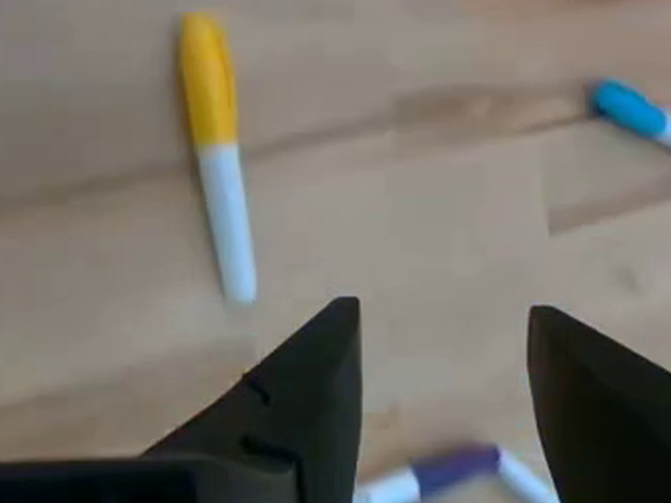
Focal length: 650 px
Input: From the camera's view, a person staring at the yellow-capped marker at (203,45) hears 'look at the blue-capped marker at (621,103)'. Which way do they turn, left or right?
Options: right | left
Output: right
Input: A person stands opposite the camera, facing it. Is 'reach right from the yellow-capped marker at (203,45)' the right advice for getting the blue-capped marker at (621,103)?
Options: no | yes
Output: no
